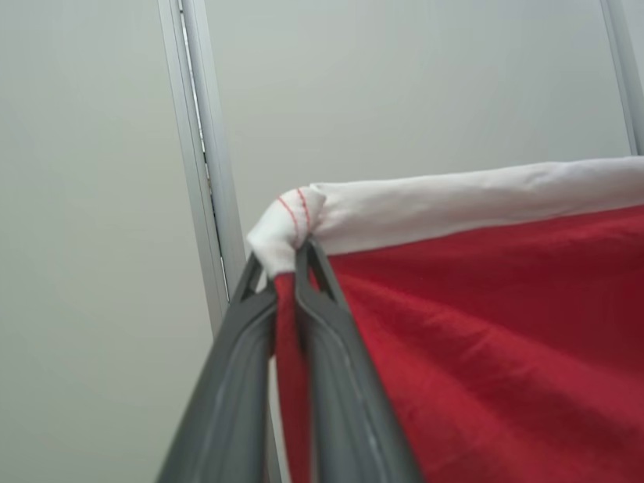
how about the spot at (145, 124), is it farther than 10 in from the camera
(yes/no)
yes

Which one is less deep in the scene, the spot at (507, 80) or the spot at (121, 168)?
spot at (121, 168)

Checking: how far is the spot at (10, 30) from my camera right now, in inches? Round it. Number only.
18

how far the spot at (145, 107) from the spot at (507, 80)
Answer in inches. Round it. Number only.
28

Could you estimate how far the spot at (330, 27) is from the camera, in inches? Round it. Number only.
26

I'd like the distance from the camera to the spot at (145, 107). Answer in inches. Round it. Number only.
21

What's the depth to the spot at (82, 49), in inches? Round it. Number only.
20

